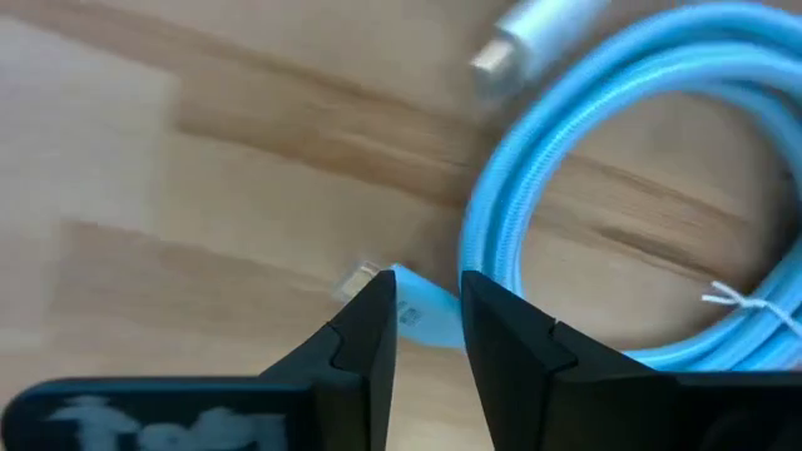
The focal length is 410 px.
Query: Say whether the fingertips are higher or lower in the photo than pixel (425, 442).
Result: higher
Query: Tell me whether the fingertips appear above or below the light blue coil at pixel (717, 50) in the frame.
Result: below
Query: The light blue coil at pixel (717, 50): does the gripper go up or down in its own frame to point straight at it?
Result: up
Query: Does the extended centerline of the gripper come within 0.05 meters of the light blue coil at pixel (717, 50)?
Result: no
